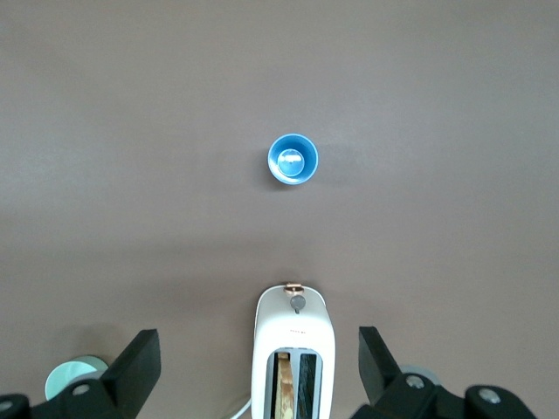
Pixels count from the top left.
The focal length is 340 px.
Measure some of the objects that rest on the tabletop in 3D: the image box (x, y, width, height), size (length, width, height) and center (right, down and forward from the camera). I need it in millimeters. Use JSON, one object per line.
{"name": "blue cup", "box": [268, 134, 51, 51], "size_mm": [88, 87, 50], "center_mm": [25, -92, 630]}

